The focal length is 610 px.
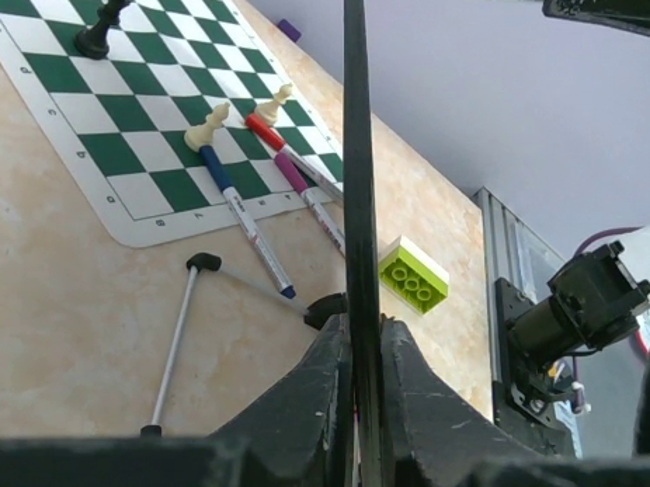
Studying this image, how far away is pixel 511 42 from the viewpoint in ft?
2.57

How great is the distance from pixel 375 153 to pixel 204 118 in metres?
0.26

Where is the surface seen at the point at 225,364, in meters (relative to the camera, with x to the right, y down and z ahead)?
(-0.062, 0.076, 0.384)

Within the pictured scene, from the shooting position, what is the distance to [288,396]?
3.76 inches

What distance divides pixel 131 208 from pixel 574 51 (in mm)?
623

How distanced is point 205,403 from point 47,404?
88 millimetres

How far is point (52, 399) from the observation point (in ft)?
0.99

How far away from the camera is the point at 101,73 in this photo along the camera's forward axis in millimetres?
480

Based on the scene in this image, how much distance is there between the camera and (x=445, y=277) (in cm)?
57.5

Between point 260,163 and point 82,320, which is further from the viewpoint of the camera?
point 260,163

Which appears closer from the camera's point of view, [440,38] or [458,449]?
[458,449]

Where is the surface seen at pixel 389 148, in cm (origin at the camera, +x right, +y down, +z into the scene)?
(8.3, -12.1, 77.1)

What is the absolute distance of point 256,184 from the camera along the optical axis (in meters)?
0.53

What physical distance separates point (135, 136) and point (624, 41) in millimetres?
627

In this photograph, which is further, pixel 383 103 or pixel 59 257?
pixel 383 103

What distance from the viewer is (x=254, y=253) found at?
46.9 centimetres

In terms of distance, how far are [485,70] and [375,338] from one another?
2.509ft

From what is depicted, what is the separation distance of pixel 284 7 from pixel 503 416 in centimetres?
58.2

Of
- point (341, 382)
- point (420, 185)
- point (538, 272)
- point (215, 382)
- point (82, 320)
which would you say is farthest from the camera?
point (538, 272)

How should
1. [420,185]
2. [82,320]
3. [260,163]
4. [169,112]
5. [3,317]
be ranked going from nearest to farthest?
1. [3,317]
2. [82,320]
3. [169,112]
4. [260,163]
5. [420,185]

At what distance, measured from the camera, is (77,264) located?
36.0 centimetres

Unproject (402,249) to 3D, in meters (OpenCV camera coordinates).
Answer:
(0.072, 0.005, 0.560)

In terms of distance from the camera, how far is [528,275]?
32.01 inches
